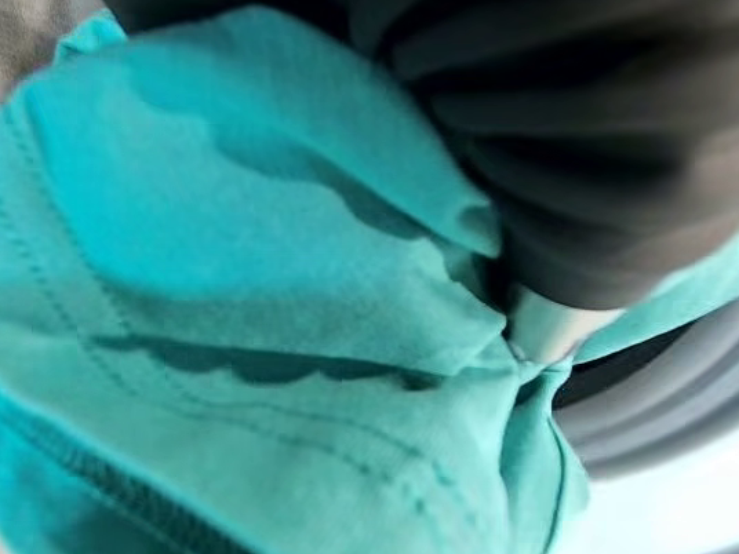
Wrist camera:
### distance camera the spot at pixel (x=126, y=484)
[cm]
8.2 centimetres

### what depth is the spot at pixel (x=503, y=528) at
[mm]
86 millimetres

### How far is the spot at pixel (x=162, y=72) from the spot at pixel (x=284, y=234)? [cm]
3.2 centimetres

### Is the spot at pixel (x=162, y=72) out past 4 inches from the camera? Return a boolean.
False

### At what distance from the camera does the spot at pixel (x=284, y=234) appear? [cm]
8.0 centimetres

